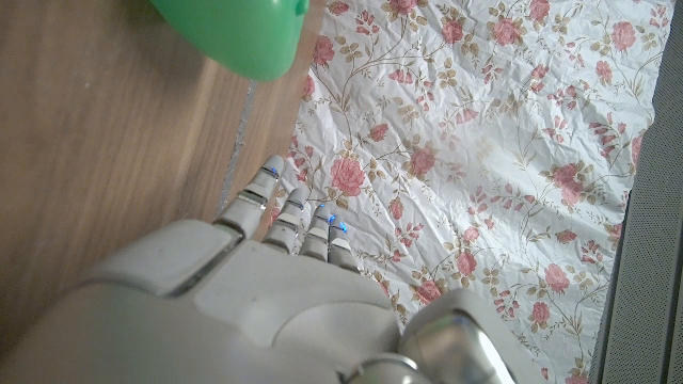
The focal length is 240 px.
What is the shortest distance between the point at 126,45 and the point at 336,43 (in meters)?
0.491

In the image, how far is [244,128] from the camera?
0.262 metres

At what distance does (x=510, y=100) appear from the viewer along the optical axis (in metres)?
0.542

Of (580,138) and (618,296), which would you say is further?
(618,296)

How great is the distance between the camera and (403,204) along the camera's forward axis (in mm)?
534

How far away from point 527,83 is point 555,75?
2.53 inches

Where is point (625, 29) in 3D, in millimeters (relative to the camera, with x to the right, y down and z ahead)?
(633, -357, 540)

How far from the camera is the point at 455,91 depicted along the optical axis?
0.540m

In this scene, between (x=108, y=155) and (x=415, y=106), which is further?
(x=415, y=106)

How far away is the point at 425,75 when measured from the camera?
0.534 m

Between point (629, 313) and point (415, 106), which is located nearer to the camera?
point (415, 106)

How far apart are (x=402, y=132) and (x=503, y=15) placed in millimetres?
324

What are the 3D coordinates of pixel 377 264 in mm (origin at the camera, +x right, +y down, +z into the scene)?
(70, 129, 526)

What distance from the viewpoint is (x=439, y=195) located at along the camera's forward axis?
545mm

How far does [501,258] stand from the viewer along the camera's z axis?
545 mm

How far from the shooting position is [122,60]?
4.33 inches

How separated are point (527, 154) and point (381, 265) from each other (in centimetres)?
41.4
